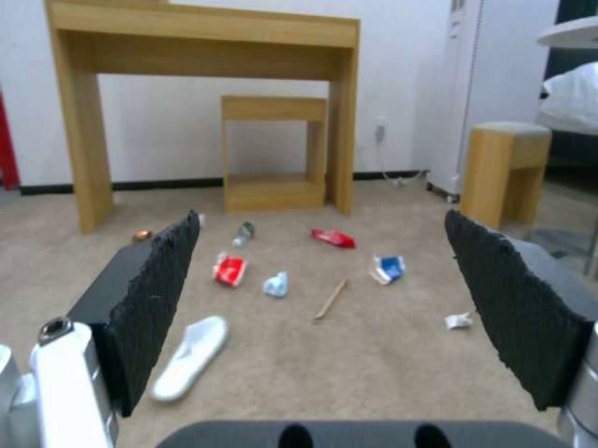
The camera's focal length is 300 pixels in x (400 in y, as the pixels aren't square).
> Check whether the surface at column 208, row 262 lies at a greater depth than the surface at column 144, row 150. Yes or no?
no
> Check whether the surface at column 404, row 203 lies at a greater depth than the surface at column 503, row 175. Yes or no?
yes
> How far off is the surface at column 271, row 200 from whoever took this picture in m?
1.75 meters
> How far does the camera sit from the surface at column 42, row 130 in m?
1.79 meters
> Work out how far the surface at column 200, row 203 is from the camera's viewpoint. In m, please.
1.82 meters
